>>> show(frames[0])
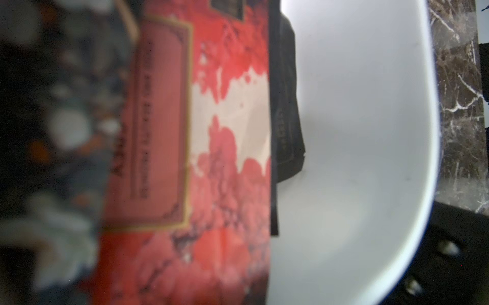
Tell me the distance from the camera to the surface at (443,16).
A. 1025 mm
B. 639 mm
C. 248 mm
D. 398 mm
C
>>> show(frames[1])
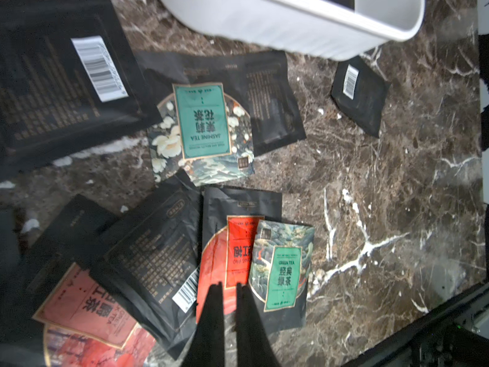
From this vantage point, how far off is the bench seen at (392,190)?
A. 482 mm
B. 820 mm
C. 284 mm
C
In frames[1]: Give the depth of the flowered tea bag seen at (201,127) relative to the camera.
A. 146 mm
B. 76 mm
A
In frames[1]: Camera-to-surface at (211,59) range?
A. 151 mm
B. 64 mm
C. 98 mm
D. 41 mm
A
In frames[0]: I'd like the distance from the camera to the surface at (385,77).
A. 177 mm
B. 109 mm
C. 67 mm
C
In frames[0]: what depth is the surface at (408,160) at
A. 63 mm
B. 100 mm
A
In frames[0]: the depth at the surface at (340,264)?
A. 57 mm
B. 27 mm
A
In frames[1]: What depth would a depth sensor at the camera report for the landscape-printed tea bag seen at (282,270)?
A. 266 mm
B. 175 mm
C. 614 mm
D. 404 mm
B
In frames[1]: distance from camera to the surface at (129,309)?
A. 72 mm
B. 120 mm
B
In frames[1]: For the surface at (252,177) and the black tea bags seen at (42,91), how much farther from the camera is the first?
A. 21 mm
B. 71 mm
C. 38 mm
B
